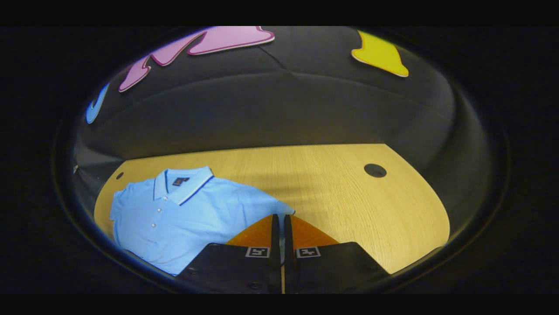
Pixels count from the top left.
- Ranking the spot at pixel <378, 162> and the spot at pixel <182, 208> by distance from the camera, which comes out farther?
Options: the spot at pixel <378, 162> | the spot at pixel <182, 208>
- the spot at pixel <378, 162>
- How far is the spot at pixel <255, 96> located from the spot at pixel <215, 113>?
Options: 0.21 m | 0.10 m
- 0.10 m
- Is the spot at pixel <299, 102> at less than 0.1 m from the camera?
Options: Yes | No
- No
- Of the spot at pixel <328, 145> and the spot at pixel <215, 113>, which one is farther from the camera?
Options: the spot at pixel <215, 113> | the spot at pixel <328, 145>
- the spot at pixel <328, 145>
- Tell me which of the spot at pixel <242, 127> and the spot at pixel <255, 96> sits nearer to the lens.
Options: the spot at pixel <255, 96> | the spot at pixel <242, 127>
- the spot at pixel <255, 96>
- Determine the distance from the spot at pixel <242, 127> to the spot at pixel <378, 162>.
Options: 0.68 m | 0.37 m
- 0.37 m
